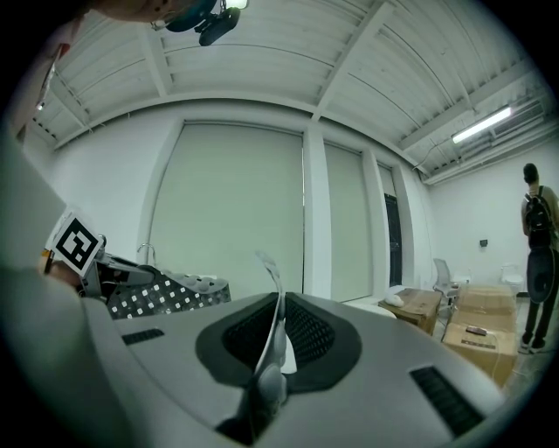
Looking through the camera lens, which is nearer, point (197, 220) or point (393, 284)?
point (197, 220)

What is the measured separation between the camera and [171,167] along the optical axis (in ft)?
3.606

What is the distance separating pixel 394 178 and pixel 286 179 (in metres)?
2.119

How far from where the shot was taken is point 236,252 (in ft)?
3.829

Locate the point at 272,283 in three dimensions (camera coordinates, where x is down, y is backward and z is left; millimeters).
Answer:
(542, -1209, 94)

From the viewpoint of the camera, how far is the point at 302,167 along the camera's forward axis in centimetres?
146.4

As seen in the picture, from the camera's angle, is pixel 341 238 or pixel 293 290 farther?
pixel 341 238

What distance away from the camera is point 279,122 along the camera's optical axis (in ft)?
4.493

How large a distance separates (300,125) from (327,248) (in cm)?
149.6

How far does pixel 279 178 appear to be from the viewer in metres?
1.373

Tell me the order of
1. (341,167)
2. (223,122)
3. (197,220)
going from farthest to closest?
(341,167), (223,122), (197,220)

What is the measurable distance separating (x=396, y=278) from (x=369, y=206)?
1361 mm

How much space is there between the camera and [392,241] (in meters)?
1.791

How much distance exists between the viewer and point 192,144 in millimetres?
1183

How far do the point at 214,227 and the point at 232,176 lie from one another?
1.786ft

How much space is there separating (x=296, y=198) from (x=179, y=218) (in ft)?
3.890

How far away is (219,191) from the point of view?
119.9cm

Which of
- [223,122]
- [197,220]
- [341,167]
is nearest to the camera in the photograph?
[197,220]

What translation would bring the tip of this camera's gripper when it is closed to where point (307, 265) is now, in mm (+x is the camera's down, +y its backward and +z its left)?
(335, -1166, -255)

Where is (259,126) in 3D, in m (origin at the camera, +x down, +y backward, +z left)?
(-1.223, -1.393, 0.270)

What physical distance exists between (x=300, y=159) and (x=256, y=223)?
92.0 centimetres

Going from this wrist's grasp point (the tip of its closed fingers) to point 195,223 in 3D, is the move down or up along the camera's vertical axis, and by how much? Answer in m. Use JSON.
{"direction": "up", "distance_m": 0.078}

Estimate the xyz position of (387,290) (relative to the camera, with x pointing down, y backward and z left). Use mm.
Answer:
(801, -1316, -1326)

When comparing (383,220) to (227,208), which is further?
(383,220)

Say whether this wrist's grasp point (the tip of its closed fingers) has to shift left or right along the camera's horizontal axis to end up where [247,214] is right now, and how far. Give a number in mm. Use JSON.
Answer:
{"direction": "left", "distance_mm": 320}

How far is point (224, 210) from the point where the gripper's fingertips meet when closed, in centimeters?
122.3

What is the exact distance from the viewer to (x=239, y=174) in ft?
4.166
